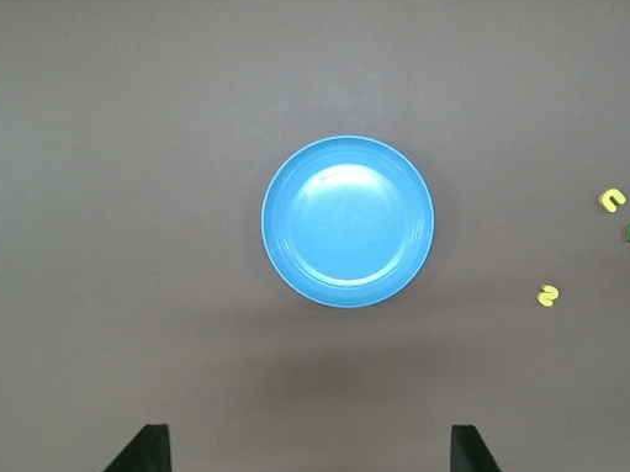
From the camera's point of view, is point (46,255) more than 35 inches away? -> no
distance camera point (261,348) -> 23.2 inches from the camera.
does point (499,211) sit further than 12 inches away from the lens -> yes
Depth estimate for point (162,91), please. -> Approximately 22.4 inches.
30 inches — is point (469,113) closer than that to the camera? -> yes
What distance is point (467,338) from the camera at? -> The depth is 22.5 inches.
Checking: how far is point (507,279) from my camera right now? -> Around 22.2 inches.
